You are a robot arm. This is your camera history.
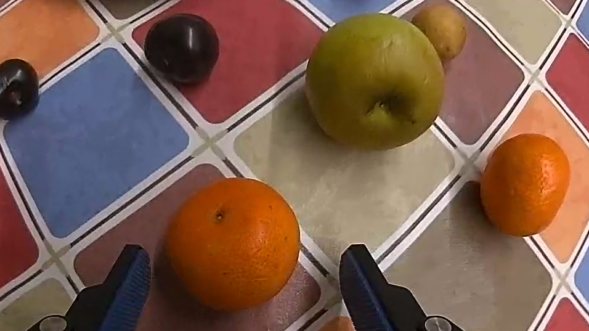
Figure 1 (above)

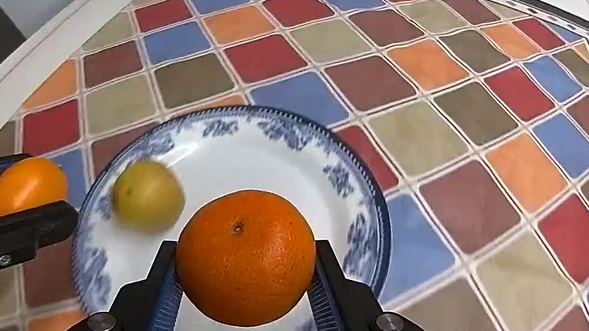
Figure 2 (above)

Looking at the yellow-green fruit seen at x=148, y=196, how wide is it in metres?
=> approx. 0.048 m
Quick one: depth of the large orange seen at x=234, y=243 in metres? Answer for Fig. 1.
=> approx. 0.101 m
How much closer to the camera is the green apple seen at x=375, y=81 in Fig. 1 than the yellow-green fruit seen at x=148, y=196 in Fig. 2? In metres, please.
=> 0.123 m
